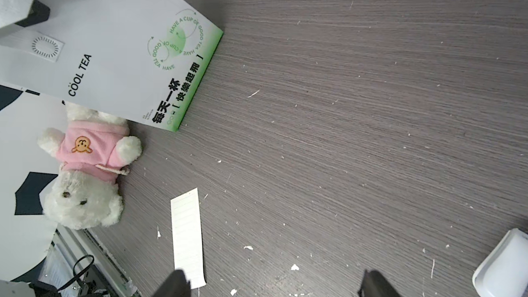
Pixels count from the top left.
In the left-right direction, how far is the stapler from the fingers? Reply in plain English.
The lateral shift required before the jaws line up with the stapler is 17.1 cm to the right.

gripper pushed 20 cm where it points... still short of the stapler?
No.

